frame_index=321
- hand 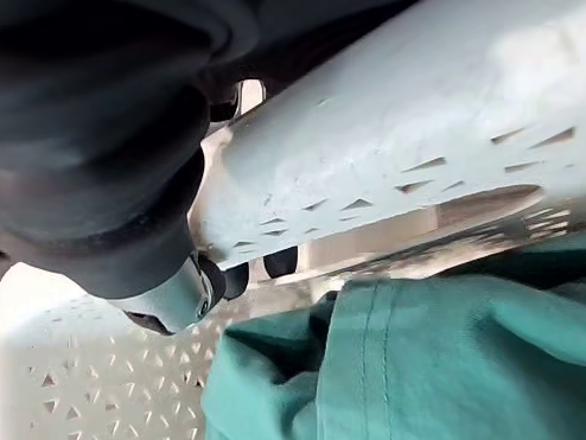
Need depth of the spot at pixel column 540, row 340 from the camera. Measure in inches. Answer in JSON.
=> {"value_in": 4.0}
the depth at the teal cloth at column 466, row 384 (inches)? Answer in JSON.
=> {"value_in": 4.0}
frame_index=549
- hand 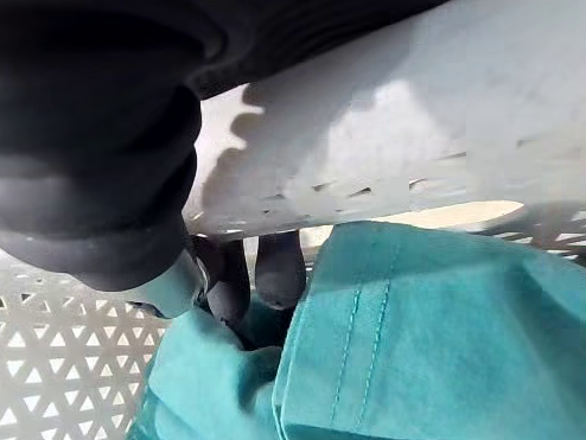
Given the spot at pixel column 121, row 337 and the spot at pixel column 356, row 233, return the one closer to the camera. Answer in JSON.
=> {"value": "spot at pixel column 356, row 233"}
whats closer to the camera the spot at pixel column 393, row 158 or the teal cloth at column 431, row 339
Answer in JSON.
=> {"value": "spot at pixel column 393, row 158"}
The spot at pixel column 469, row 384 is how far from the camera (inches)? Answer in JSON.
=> {"value_in": 3.7}
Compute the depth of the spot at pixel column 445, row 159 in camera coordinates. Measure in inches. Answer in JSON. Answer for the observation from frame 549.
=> {"value_in": 2.8}
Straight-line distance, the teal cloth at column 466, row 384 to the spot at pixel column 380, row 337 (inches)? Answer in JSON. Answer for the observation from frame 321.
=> {"value_in": 1.0}
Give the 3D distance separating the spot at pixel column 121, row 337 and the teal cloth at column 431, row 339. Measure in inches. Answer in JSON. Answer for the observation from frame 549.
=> {"value_in": 6.2}
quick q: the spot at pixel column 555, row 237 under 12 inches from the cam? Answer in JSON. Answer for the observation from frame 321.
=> {"value": true}
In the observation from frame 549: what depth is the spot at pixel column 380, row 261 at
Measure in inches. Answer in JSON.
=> {"value_in": 4.2}
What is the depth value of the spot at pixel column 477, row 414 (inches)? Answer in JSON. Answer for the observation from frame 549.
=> {"value_in": 3.7}
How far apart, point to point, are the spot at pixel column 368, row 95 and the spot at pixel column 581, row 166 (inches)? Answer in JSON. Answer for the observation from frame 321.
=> {"value_in": 1.9}
